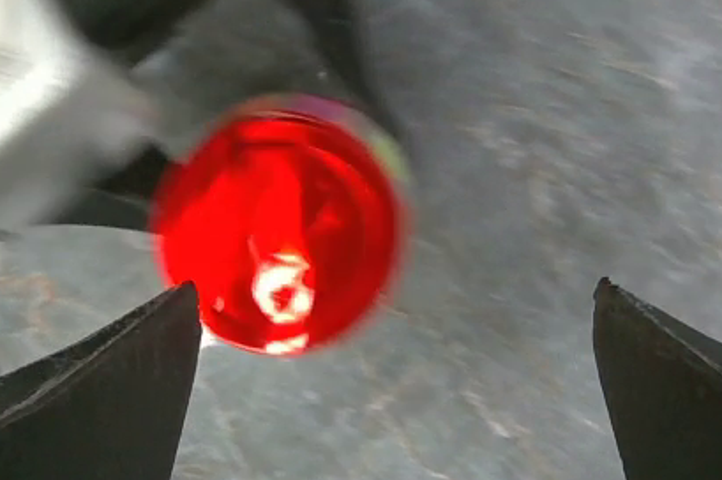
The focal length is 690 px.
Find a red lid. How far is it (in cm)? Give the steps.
Pixel: (279, 216)
Edge pixels: (208, 137), (368, 309)
Span in pixels = √((368 − 208)² + (309 − 137)²) = 235 px
Actual span ≈ 5.9 cm
Distance = focal length × actual span / span in pixels = 690 × 5.9 / 235 = 17.3 cm
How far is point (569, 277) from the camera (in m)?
0.325
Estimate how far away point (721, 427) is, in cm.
9.0
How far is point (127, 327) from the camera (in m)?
0.118
